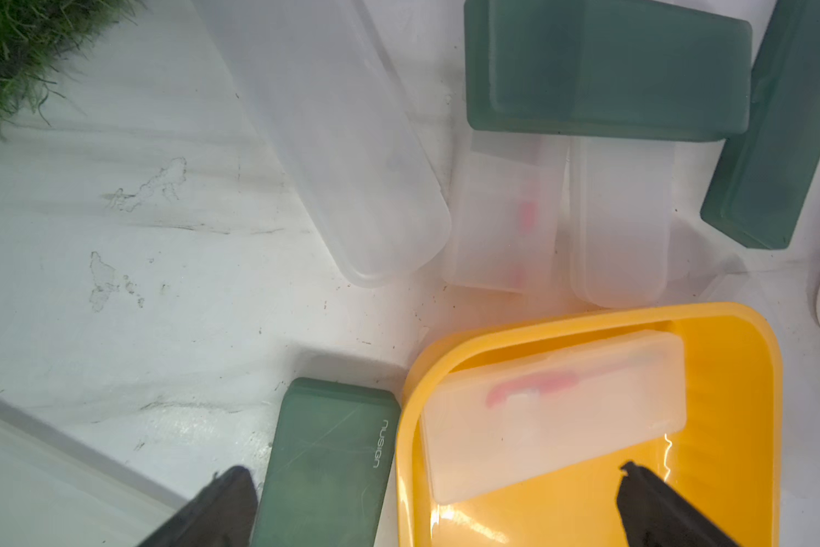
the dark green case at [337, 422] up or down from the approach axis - down
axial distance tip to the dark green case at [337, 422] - 9 centimeters
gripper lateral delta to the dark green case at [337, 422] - left 6 centimeters
